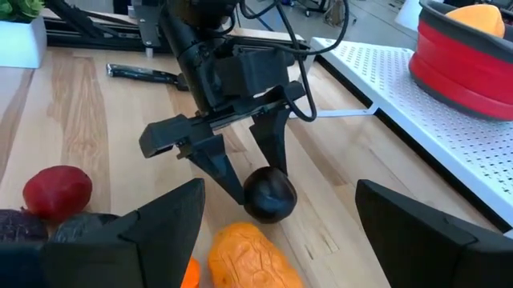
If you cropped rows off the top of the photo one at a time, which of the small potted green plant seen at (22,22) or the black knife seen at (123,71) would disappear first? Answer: the small potted green plant
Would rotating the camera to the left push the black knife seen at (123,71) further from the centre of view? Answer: no
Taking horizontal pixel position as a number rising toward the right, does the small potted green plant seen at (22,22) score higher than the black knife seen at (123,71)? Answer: no
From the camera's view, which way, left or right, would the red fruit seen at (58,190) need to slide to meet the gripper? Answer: right
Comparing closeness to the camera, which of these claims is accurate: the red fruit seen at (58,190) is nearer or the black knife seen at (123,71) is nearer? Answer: the red fruit is nearer
